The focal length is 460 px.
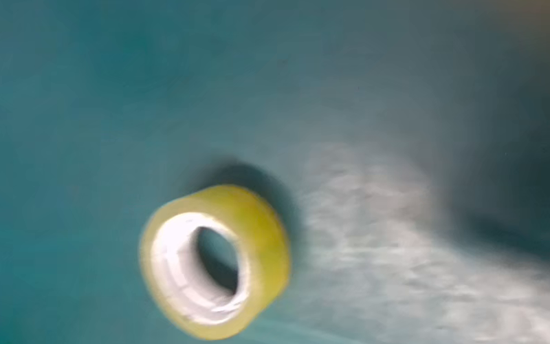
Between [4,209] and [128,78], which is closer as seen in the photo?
[128,78]

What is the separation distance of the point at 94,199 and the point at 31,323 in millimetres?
71

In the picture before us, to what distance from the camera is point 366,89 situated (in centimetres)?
13.7

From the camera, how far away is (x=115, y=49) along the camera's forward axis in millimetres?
182

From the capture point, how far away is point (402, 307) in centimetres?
14.1

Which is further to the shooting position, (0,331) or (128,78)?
(0,331)

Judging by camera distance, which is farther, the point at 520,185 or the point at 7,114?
the point at 7,114

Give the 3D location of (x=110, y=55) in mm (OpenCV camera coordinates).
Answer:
(-55, -38, 184)

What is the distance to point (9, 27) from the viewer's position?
0.674 feet

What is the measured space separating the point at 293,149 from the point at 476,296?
7.2 centimetres

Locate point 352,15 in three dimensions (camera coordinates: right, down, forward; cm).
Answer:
(2.4, -4.3, 13.6)

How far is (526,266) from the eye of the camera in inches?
4.71

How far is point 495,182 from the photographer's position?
12.1cm

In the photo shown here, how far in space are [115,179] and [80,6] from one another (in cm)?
5.8

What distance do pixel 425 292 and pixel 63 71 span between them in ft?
0.498

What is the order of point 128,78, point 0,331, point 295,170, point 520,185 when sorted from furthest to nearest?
point 0,331 > point 128,78 > point 295,170 > point 520,185

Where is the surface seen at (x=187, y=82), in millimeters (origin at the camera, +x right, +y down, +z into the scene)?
(-27, -28, 169)

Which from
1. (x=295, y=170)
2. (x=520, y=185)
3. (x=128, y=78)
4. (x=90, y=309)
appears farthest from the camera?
(x=90, y=309)

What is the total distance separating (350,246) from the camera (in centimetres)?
14.7

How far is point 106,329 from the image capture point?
20.9 cm

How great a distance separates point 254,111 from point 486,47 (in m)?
0.076

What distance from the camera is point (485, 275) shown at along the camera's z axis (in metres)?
0.126
